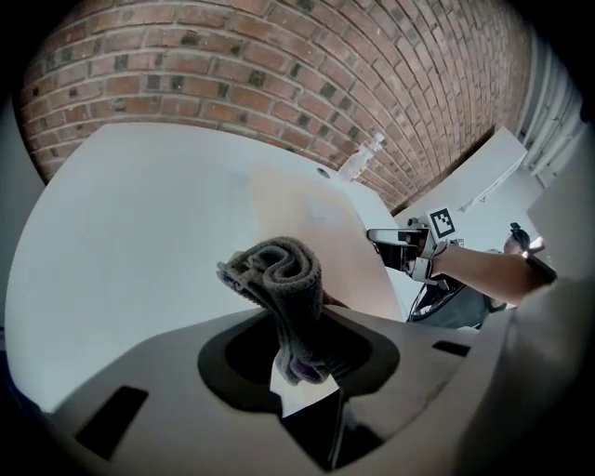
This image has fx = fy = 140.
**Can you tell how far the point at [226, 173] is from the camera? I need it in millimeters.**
About 260 millimeters.

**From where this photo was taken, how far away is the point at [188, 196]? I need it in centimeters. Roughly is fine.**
About 20 centimeters.

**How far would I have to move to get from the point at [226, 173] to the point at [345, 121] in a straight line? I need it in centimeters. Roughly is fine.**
About 44 centimeters.

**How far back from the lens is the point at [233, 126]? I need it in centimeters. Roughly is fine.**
About 33 centimeters.

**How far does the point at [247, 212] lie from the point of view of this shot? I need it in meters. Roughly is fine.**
About 0.24 meters.

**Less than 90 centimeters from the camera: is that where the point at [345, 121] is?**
Yes.

